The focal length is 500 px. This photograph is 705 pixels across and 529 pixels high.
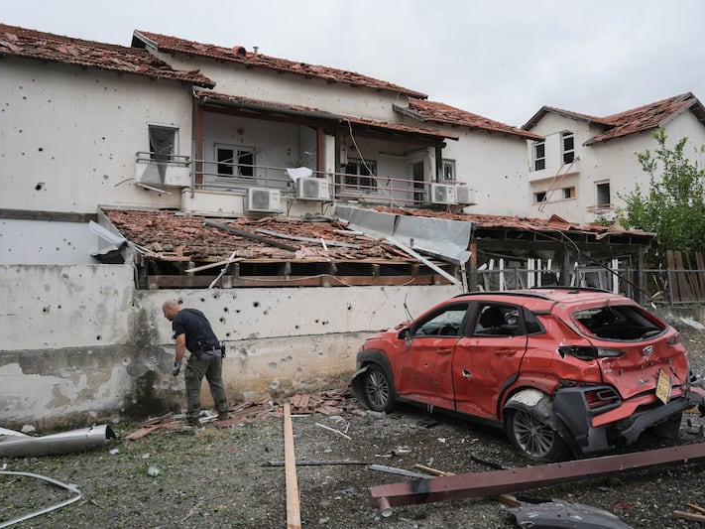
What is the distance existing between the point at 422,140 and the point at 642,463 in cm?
1325

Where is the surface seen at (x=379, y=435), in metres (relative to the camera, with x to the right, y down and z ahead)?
(0.34, 2.15, 6.33)

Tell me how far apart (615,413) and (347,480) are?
2559mm

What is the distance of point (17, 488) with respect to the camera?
486cm

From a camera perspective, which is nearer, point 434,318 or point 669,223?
point 434,318

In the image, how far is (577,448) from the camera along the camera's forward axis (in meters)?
4.65

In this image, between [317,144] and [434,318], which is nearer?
[434,318]

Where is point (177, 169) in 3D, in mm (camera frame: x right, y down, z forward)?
(-4383, -2390, 12457)

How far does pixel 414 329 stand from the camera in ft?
22.1

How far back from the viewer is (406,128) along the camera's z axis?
51.4ft

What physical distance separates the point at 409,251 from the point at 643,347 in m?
6.10

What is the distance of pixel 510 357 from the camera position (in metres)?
5.27

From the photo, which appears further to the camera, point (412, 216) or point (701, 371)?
point (412, 216)

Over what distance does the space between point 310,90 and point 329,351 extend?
9716 mm

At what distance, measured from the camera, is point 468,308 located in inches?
239

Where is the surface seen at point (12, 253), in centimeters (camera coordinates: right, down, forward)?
(-761, -24, 1101)

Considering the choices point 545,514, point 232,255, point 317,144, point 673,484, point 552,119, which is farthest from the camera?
point 552,119

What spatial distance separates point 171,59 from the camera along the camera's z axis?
45.0 feet

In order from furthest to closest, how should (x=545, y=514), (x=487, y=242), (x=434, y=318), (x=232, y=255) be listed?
1. (x=487, y=242)
2. (x=232, y=255)
3. (x=434, y=318)
4. (x=545, y=514)

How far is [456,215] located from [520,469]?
10014mm

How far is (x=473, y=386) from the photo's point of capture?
18.6 feet

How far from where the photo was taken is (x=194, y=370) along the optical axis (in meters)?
6.75

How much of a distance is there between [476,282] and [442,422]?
449 centimetres
